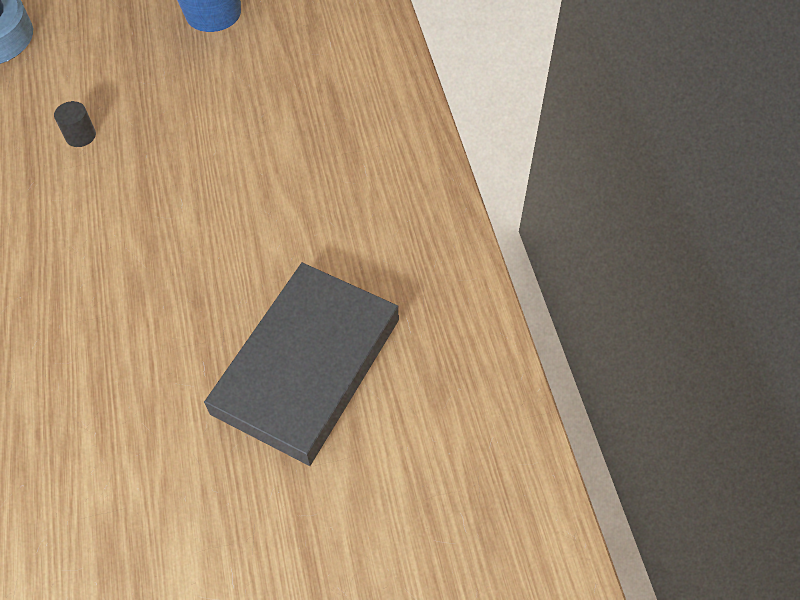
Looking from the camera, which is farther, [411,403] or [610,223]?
[610,223]

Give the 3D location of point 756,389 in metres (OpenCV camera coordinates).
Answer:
(0.403, 0.101, 0.991)

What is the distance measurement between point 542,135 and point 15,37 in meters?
0.948

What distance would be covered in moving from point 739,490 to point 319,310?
2.171 ft

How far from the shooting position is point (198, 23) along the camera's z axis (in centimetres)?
88.5

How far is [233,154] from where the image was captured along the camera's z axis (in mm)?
810

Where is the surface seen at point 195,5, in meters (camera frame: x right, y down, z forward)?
(-0.200, -0.289, 0.860)

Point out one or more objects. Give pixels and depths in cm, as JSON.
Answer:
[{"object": "cap", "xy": [75, 124], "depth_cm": 79.2}]

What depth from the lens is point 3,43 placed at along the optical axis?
85.4 centimetres

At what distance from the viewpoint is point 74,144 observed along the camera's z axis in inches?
32.00

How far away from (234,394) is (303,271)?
0.389ft

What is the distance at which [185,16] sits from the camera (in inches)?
35.05

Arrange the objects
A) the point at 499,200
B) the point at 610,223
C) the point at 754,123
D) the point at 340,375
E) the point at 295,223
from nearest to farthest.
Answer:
the point at 340,375 < the point at 295,223 < the point at 754,123 < the point at 610,223 < the point at 499,200

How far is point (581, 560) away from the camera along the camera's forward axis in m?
0.617

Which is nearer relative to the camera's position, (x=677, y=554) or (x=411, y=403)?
(x=411, y=403)

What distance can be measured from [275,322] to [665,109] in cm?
62.3

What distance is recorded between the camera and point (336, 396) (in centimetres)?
65.5

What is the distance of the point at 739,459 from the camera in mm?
1068
